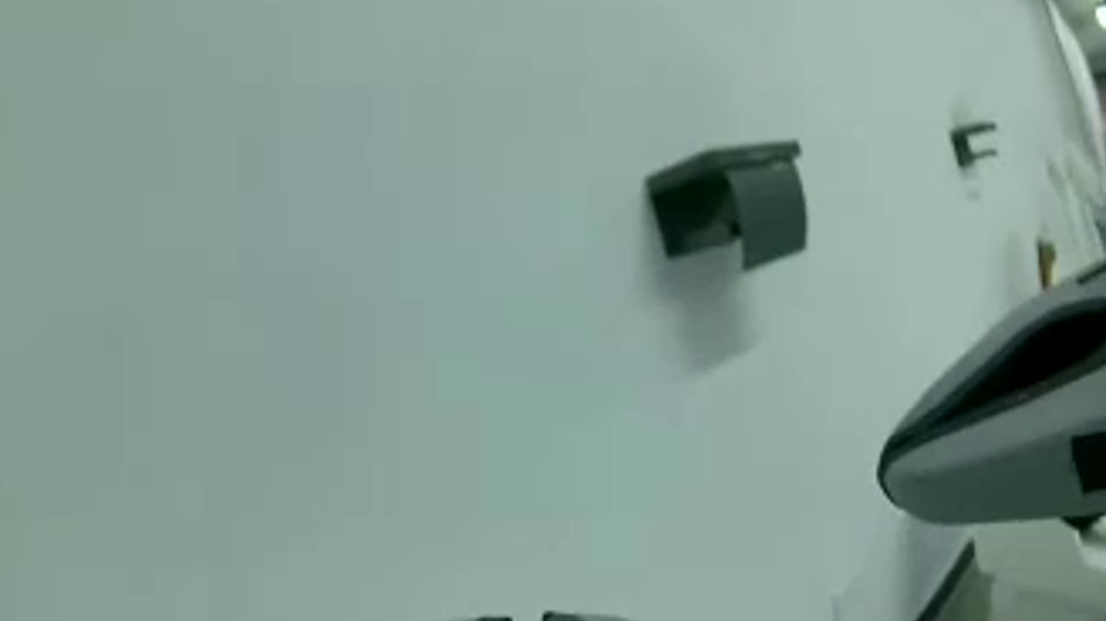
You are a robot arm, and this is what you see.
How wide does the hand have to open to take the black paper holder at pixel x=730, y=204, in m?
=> About 0.108 meters.
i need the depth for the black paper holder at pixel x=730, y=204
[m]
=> About 0.491 meters.
